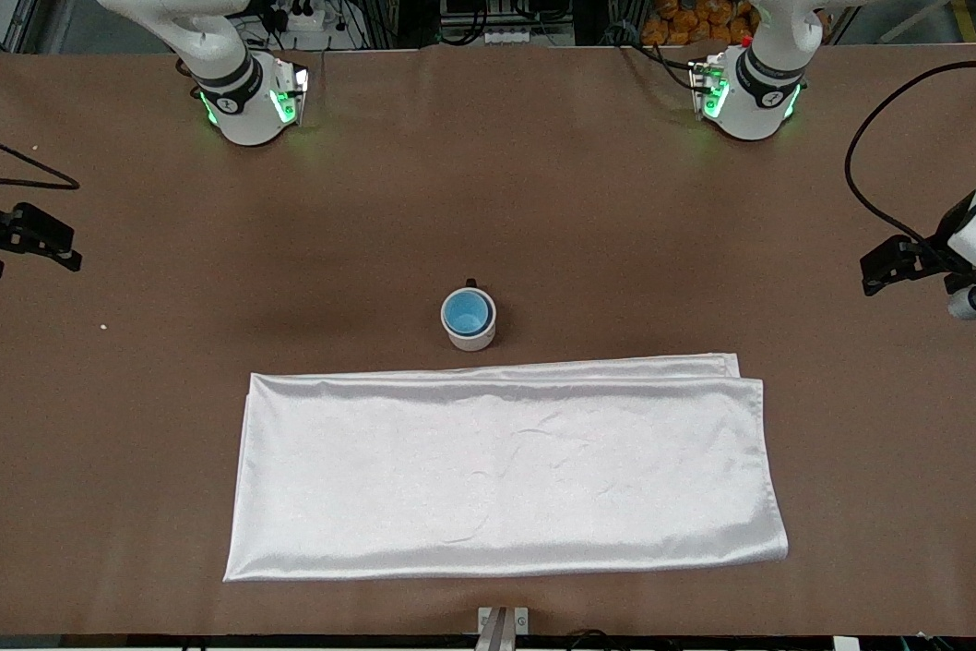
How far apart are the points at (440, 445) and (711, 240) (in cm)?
64.7
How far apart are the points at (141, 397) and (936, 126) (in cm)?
165.4
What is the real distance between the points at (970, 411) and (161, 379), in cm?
143.4
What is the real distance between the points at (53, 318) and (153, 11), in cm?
59.5
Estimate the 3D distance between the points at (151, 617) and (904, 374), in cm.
133.7
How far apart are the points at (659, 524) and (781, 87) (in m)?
0.825
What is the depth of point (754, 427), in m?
1.046
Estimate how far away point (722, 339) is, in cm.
110.3
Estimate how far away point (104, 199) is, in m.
1.240
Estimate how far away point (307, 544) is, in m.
1.000
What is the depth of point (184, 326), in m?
1.143
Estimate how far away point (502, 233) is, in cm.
119.0
